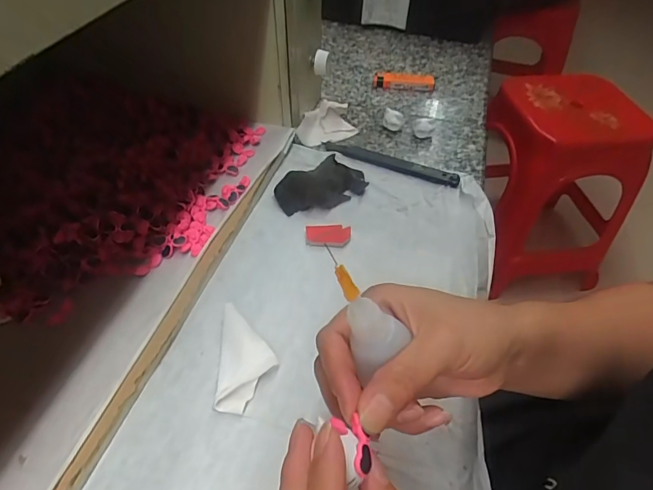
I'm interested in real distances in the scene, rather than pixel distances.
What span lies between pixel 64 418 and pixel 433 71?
0.610 metres

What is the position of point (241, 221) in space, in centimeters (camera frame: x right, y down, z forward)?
(-7.5, -2.1, 38.7)

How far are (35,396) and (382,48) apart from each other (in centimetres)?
61.7

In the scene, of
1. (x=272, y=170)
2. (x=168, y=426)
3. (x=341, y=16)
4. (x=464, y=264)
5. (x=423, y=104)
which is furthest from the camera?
(x=341, y=16)

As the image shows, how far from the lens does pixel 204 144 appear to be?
17.11 inches

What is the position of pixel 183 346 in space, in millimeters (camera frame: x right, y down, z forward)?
(-102, 72, 314)

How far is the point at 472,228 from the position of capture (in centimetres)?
40.8

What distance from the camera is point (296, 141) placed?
0.479m

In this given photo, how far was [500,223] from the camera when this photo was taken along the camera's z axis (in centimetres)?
114.4

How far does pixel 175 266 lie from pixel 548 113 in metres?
1.059

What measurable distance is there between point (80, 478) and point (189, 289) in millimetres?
134

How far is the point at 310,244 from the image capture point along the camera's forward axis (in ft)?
1.271

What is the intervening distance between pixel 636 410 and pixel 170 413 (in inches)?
10.18

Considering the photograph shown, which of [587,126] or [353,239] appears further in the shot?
[587,126]

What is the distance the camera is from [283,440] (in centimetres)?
27.6

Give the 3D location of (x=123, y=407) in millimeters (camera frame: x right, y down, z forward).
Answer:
(-127, 102, 276)

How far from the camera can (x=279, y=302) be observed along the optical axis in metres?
0.346

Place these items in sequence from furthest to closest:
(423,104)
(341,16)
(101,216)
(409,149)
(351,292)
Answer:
(341,16) → (423,104) → (409,149) → (101,216) → (351,292)

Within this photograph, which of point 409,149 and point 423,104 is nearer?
point 409,149

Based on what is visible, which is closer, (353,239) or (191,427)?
(191,427)

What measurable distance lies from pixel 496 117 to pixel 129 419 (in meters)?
1.182

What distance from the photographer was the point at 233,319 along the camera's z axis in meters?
0.328

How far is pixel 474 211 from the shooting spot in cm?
42.1
